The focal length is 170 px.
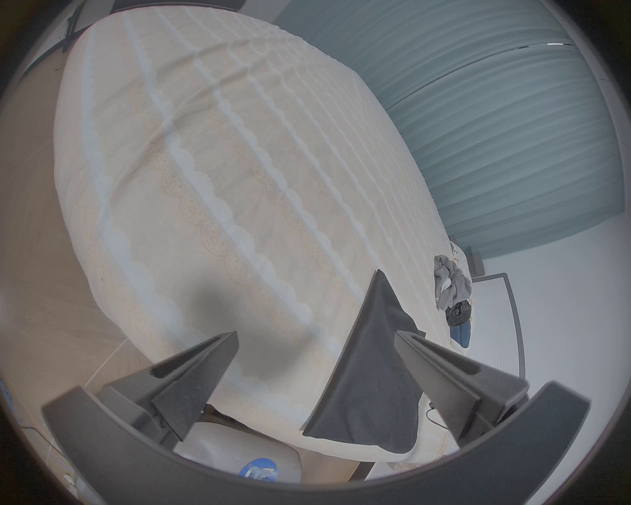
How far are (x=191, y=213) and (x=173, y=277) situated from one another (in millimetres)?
49

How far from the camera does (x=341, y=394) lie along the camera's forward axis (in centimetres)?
14.9

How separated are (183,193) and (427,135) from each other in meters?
1.685

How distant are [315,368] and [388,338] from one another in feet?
0.431

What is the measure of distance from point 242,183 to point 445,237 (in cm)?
137.5

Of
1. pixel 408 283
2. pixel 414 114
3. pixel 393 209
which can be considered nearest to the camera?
pixel 408 283

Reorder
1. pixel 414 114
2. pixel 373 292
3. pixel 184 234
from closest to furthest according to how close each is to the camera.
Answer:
pixel 184 234
pixel 373 292
pixel 414 114

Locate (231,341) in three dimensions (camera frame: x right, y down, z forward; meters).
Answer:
(-0.047, 0.050, 0.084)

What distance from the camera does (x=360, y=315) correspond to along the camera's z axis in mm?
208

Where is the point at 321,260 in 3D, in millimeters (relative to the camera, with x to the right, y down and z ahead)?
(8, 9, 190)

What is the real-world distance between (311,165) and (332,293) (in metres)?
0.169

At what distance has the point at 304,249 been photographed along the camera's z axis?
0.581ft

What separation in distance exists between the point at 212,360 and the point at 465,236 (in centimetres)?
206.8

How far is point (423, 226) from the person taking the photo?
0.572 m

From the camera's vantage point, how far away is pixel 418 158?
48.21 inches

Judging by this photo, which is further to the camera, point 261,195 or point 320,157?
point 320,157

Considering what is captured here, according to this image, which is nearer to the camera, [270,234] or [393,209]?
[270,234]

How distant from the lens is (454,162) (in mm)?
1075

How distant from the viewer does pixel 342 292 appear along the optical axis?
0.200 metres

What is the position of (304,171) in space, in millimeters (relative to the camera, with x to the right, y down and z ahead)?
(-13, -103, 205)

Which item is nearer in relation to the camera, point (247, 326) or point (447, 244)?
point (247, 326)

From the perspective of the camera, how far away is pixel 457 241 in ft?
4.773

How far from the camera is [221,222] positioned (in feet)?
0.413
